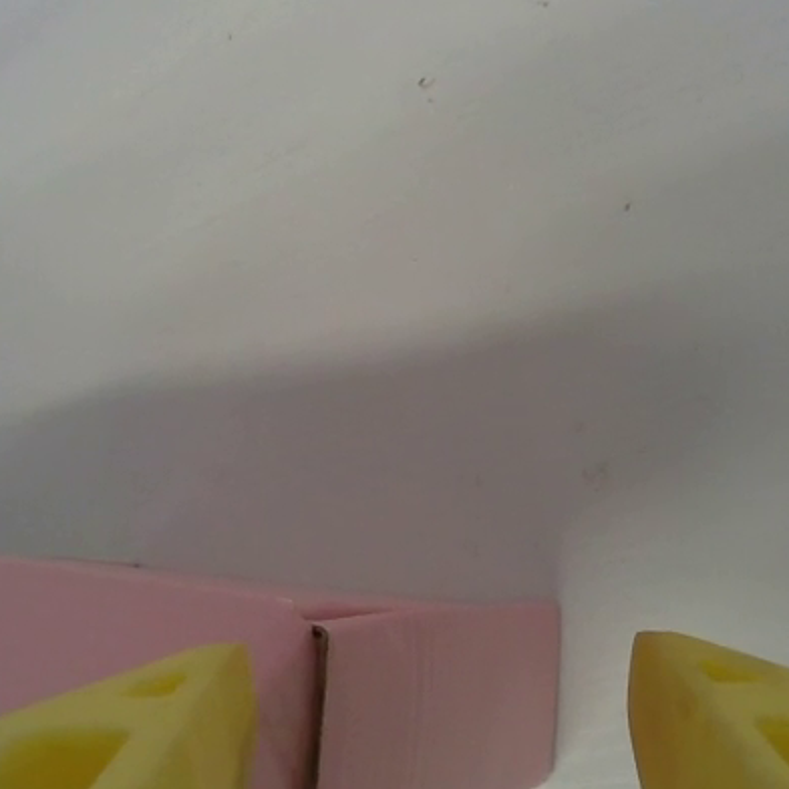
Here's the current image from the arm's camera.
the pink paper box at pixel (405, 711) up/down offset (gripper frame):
down 0.034 m
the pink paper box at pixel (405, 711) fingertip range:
0.041 m
